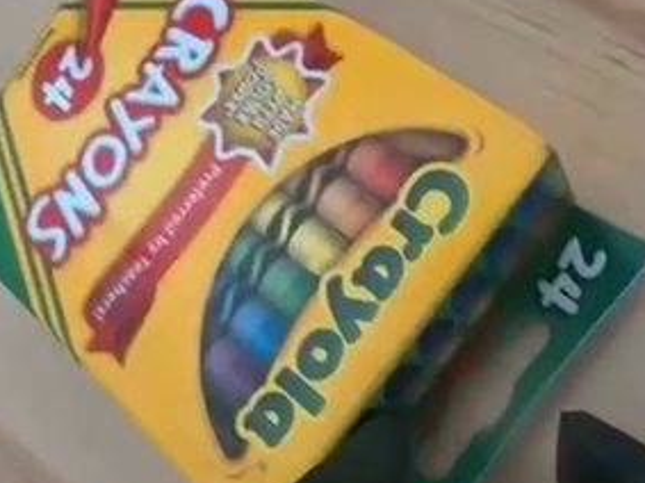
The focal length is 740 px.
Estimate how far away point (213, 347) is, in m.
0.108
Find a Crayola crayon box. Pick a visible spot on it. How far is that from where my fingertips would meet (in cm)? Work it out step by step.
Where the fingertips would meet: at (498, 437), depth ≈ 10.9 cm
Crayola crayon box: at (258, 208), depth ≈ 11.0 cm
Ahead = object depth − fingertip depth = 11.0 − 10.9 = 0.1 cm
Right of the fingertips ≈ -3.6 cm
Down from the fingertips ≈ -3.4 cm
Straight-line distance = √(ahead² + right² + down²) = √(0.1² + (-3.6)² + (-3.4)²) = 5.0 cm
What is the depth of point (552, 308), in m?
0.125
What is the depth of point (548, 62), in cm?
13.4
